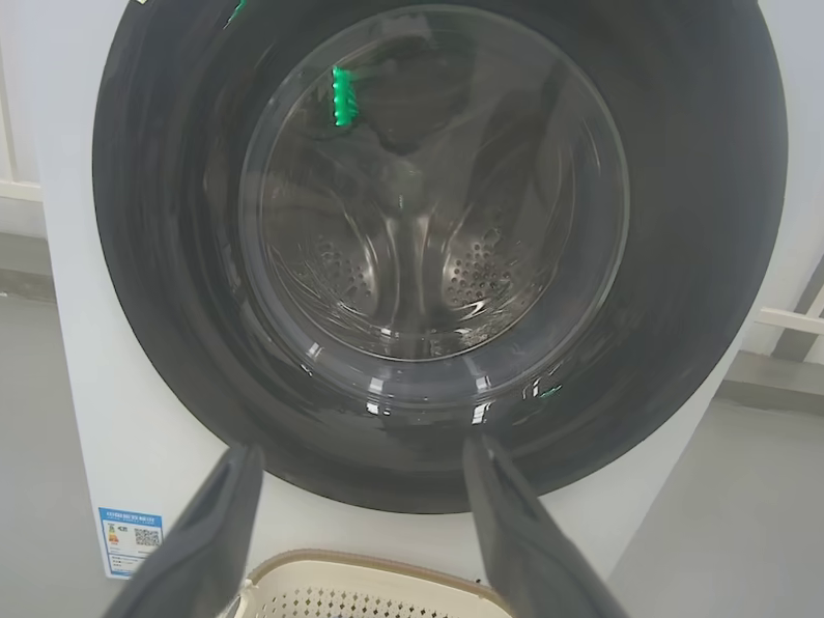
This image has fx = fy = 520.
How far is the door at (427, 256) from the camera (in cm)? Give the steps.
Physical size ≈ 46.4 cm
Opposite edges: (105, 256), (769, 256)
Apparent size = 769 - 105 = 664 px
Depth = focal length · physical size / apparent size = 520 · 46.4 / 664 = 36.3 cm
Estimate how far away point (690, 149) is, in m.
0.323
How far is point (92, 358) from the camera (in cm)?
44.4
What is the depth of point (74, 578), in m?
0.602
